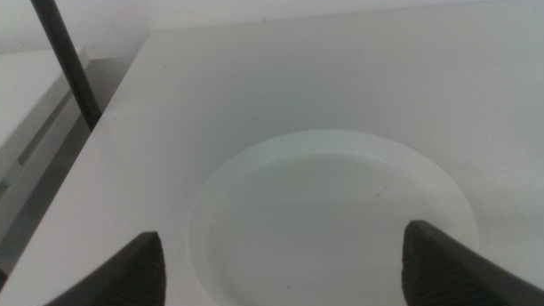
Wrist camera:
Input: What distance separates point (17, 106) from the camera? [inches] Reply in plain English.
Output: The z-distance from the camera to point (17, 106) is 18.5in.
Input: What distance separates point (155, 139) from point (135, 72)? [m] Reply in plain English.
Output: The real-world distance between point (155, 139) and point (135, 72) is approximately 0.169m.
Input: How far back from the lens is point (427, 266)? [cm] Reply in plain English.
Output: Point (427, 266) has a depth from the camera of 10.2cm.
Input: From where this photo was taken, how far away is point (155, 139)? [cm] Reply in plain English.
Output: Point (155, 139) sits 39.3cm from the camera.
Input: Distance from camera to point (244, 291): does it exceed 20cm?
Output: yes
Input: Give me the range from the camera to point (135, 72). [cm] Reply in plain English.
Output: From the viewpoint of this photo, point (135, 72) is 52.2cm away.
